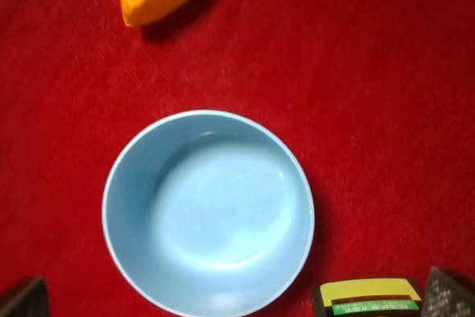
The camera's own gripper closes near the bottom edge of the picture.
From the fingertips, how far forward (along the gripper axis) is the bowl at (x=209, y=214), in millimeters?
173 millimeters.

